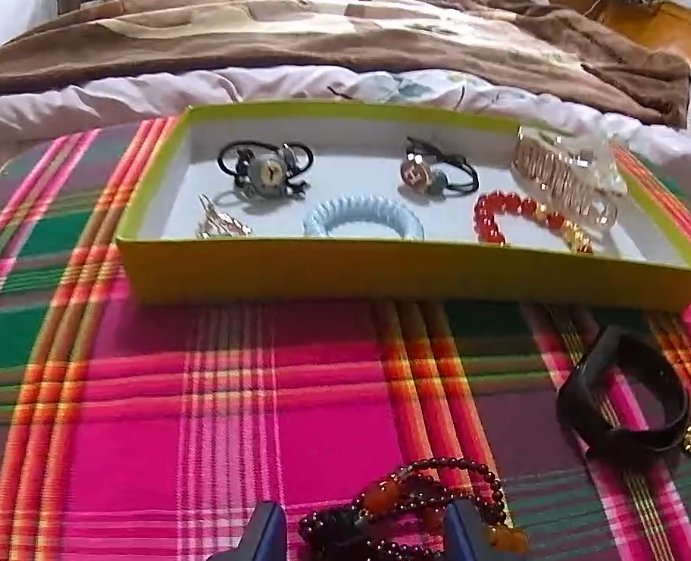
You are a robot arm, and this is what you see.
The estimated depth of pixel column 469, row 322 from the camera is 19 centimetres.
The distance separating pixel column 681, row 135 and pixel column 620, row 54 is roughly 65 centimetres.
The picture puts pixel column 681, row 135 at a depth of 74 centimetres.
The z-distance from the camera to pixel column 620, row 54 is 118 centimetres.
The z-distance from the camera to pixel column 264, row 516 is 10 centimetres.
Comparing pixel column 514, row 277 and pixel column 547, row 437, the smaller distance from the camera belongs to pixel column 547, row 437.
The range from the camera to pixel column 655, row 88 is 95 centimetres.
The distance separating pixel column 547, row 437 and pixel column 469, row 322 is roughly 6 centimetres.
